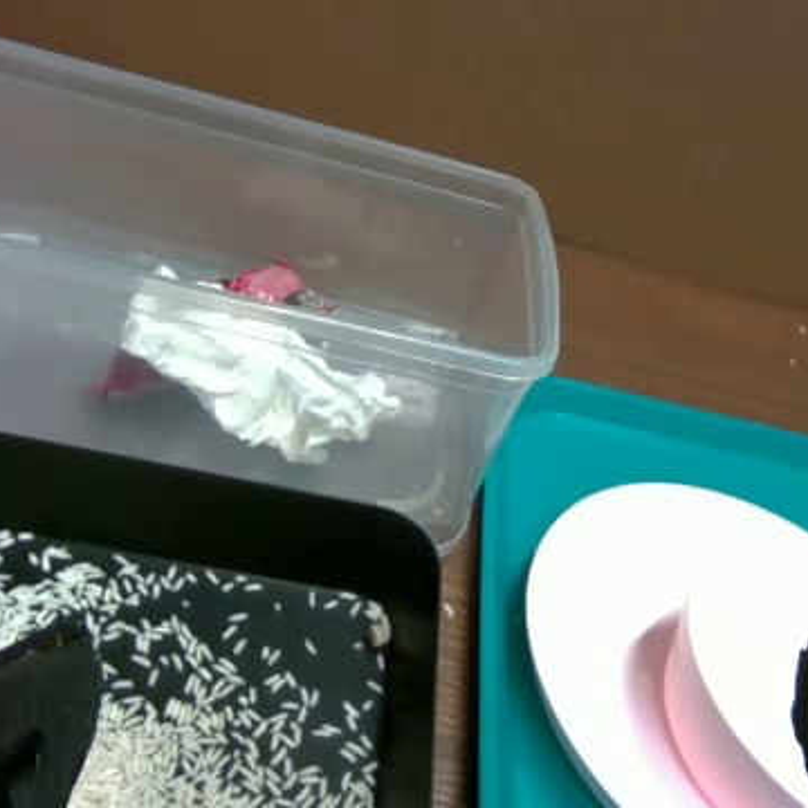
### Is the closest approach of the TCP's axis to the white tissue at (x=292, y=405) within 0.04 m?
no

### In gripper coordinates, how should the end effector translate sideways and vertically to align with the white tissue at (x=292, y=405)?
0.059 m left / 0.048 m down

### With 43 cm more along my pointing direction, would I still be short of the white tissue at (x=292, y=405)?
no

